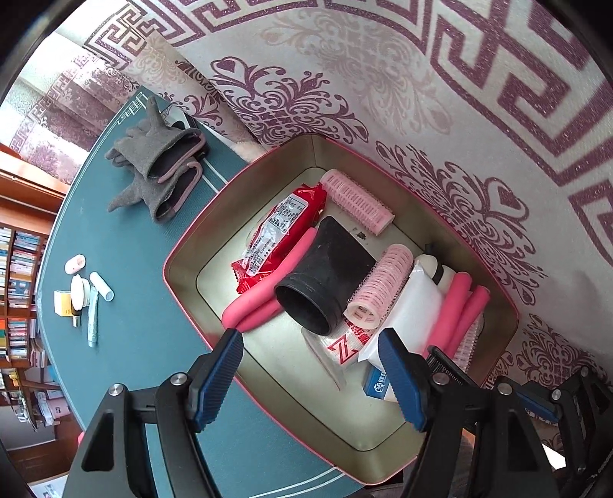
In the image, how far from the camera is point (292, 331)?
0.664 ft

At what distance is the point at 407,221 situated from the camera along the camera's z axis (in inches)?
7.47

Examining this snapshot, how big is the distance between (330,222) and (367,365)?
0.407 feet

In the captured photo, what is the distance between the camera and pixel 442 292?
0.16 m

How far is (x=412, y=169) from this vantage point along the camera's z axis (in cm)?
12.1

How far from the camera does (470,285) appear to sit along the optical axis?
147mm

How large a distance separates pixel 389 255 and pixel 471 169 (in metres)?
0.10

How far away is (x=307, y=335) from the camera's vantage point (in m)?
0.19

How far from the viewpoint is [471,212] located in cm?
10.2

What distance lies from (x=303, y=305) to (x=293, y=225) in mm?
67

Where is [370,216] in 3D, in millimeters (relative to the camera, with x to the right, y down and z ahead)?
(51, -45, 190)

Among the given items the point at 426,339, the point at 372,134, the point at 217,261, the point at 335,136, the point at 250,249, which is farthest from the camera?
the point at 217,261

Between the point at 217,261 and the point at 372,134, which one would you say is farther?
the point at 217,261

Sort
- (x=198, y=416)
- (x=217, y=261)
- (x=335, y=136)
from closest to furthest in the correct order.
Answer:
(x=198, y=416)
(x=335, y=136)
(x=217, y=261)

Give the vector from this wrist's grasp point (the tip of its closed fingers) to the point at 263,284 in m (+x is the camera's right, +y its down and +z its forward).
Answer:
(-0.036, -0.024, 0.049)

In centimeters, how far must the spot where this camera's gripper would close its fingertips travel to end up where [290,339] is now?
7.8

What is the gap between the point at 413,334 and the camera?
14.6cm

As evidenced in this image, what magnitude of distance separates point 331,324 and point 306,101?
0.487 feet

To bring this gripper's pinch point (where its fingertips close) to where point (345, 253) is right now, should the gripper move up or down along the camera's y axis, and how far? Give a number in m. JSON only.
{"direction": "up", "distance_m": 0.047}

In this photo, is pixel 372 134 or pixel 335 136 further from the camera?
pixel 335 136

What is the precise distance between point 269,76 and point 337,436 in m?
0.28

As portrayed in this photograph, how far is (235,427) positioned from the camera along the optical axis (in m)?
0.21

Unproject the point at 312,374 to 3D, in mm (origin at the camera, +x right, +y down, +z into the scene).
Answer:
(2, 92, 193)

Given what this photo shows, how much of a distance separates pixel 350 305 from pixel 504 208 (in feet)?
0.34

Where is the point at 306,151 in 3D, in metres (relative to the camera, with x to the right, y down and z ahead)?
(-0.003, -0.109, 0.199)

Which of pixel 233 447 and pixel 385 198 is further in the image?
pixel 233 447

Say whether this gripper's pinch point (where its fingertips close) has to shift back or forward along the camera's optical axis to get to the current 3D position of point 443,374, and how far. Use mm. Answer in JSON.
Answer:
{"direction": "back", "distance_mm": 57}
